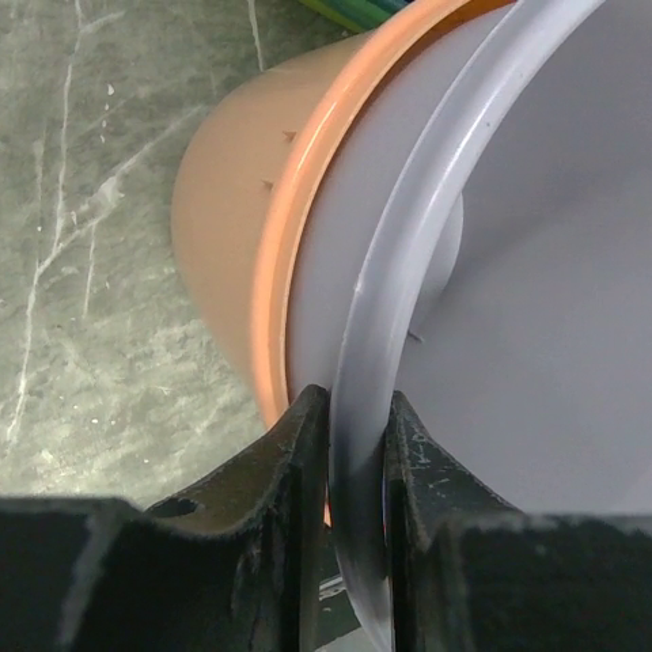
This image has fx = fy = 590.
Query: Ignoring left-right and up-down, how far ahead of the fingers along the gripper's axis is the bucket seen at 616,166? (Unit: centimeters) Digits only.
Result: 13.2
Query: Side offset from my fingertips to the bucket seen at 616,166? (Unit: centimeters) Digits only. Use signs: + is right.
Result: 10.4
